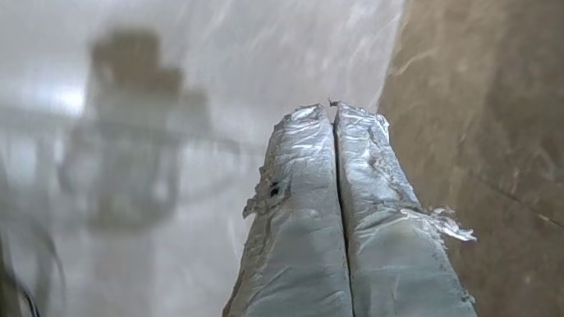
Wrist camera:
The spot at [532, 57] further away than the spot at [447, 107]? (Y/N)
N
Which is nearer to the camera, would you say: the spot at [508, 60] or the spot at [118, 281]?
the spot at [508, 60]
Is the camera closer to the spot at [366, 56] than to the spot at [104, 53]? (Y/N)
N
How far does the spot at [105, 48] lie from the point of view of this shot? Roughly is fine.
592 mm
How far off is the spot at [104, 53] from the spot at [105, 48]? Roughly is fine.
7 mm
